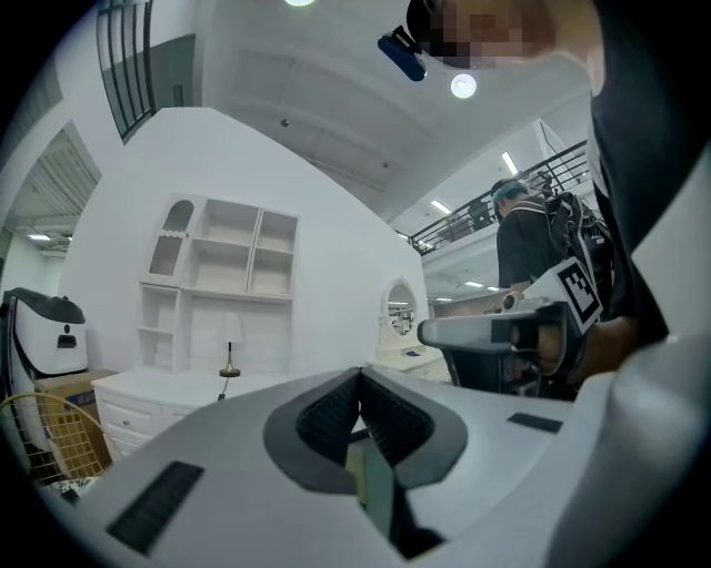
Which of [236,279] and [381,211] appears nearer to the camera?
[236,279]

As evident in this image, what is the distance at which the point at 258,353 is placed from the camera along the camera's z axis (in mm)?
1036

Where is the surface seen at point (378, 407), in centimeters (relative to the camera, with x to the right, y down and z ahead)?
(1.3, 7.4, 8.6)

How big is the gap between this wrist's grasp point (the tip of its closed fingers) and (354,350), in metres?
1.402

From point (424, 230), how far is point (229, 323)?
474.8cm

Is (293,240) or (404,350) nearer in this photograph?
(293,240)

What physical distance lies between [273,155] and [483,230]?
12.531 ft

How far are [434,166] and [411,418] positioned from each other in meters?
5.553

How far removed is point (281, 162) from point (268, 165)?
0.162 metres

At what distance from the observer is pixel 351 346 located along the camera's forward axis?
140.1 centimetres

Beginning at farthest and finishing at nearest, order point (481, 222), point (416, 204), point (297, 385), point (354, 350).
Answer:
1. point (416, 204)
2. point (481, 222)
3. point (354, 350)
4. point (297, 385)

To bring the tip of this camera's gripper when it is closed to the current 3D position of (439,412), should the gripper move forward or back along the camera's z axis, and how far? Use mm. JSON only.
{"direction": "back", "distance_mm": 56}

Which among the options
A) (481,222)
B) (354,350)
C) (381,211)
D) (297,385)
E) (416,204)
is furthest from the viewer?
(381,211)

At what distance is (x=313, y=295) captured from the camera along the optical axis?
133.0 centimetres

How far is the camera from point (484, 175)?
355.8 centimetres

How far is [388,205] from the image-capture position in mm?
5452

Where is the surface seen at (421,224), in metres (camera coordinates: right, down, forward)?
(2.475, -2.228, 5.847)

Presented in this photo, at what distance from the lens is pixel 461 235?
3.504 metres

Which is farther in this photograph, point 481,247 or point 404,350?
point 481,247

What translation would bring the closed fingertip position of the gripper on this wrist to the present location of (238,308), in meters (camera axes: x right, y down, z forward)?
(-0.841, 0.126, 0.929)

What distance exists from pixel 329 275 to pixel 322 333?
494mm

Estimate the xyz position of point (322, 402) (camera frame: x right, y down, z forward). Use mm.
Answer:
(-17, 61, 75)

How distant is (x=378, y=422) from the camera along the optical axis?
0.084 m

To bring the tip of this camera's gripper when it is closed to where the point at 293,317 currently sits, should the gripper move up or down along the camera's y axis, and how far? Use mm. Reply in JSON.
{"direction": "down", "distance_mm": 205}

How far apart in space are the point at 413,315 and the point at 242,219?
193.5 cm

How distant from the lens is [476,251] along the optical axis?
3132 millimetres

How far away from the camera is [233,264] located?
1072mm
